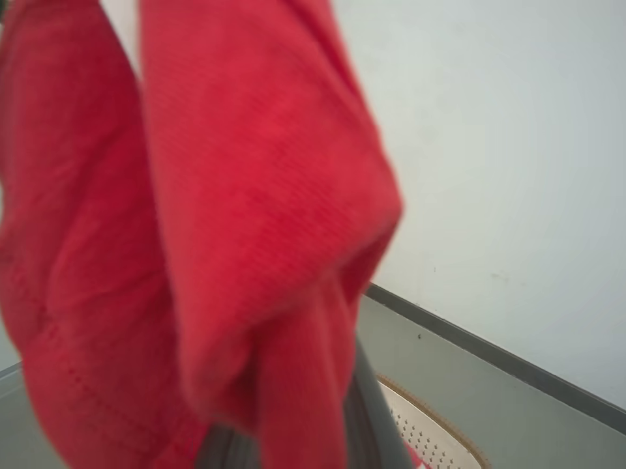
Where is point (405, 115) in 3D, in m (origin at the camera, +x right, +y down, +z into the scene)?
(0.182, -0.234, 0.650)

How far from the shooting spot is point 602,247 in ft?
1.50

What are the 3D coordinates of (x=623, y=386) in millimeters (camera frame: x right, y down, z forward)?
(512, 249, 480)

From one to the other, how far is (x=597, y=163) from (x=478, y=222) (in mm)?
199

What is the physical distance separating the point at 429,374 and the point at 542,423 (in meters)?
0.21

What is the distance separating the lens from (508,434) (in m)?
0.52

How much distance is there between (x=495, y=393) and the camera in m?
0.60

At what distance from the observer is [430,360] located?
27.44 inches

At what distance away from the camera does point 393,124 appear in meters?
0.68

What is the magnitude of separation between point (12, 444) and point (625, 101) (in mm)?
1049

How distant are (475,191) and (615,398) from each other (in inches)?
16.77

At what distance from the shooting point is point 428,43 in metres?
0.57

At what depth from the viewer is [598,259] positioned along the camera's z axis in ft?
1.53

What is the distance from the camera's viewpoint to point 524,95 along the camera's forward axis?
1.585 ft

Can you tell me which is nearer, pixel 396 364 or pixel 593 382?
pixel 593 382

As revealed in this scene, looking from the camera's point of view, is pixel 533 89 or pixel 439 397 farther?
pixel 439 397

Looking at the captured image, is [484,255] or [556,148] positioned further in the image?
[484,255]

